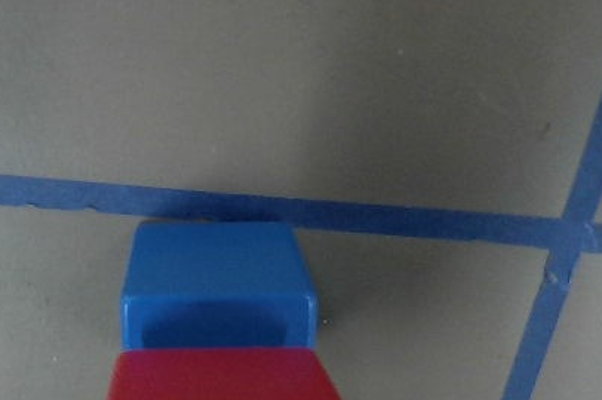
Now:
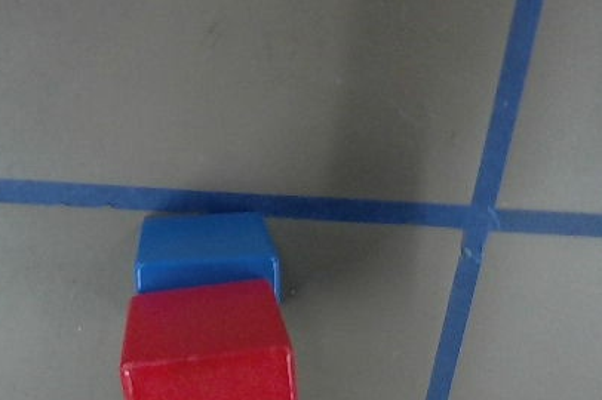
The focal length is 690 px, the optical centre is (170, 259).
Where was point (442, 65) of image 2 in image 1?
[541, 33]
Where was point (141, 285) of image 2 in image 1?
[130, 328]
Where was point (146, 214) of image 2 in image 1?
[139, 220]
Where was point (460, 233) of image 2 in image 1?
[545, 253]
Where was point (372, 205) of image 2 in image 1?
[434, 215]
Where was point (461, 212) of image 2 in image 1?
[549, 227]
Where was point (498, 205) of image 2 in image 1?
[598, 219]
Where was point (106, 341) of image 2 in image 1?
[88, 374]
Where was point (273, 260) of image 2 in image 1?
[308, 296]
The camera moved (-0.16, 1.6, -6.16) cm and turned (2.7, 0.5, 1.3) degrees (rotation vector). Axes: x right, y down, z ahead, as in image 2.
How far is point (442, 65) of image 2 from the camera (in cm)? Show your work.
In image 1: (541, 33)
Lens distortion: small
Corrected for the turn = (541, 33) rotated by (-2.7, -0.5, -1.3) degrees = (523, 61)
Parallax in x = 523 − 442 = 81 px
Pixels from centre = 523 − 170 = 353 px
Depth = (focal length × move right − pixels from centre × move ahead) / parallax = (690 × (-0.16) − 353 × (-6.16)) / 81 = (-110.4 − (-2174.48)) / 81 = 2064.08 / 81 = 25.5 cm
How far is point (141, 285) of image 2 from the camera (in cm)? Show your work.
In image 1: (130, 328)
Lens distortion: small
Corrected for the turn = (130, 328) rotated by (-2.7, -0.5, -1.3) degrees = (126, 362)
Parallax in y = 362 − 285 = 77 px
Pixels from centre = 362 − 259 = 103 px
Depth = (focal length × move down − pixels from centre × move ahead) / parallax = (690 × 1.6 − 103 × (-6.16)) / 77 = (1104 − (-634.48)) / 77 = 1738.48 / 77 = 22.6 cm
